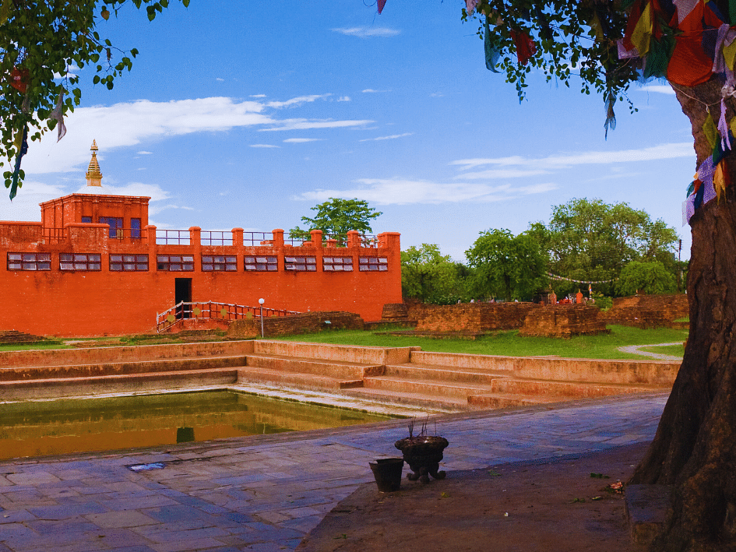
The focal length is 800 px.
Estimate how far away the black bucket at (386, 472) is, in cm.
593.4
